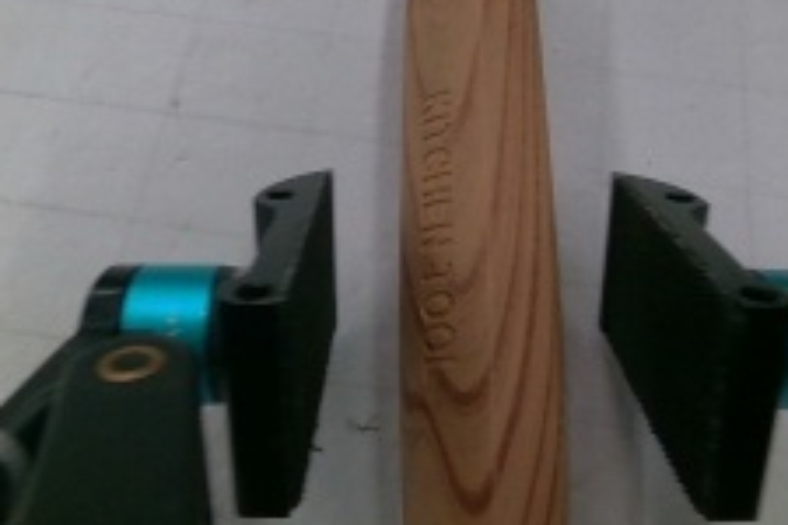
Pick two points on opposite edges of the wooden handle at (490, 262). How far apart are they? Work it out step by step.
Actual size ≈ 1.9 cm
Opposite edges: (404, 262), (555, 262)
Size in pixels = 555 - 404 = 151 px
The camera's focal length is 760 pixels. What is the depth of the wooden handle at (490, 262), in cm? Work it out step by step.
Distance = focal length × actual size / size in pixels = 760 × 1.9 / 151 = 9.6 cm
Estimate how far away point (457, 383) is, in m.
0.090
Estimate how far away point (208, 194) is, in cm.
12.0
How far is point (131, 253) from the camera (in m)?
0.116
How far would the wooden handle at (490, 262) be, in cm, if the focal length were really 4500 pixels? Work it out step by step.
Distance = focal length × actual size / size in pixels = 4500 × 1.9 / 151 = 56.6 cm
